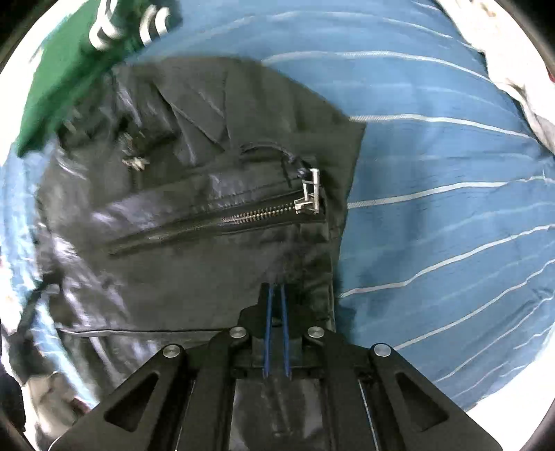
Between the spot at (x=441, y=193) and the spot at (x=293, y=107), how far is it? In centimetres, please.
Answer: 14.4 cm.
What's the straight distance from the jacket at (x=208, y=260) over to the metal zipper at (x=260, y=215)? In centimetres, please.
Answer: 5.7 cm.
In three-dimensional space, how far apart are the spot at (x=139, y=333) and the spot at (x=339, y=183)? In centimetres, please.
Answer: 25.4 cm.
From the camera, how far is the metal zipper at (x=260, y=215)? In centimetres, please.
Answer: 15.3 cm.
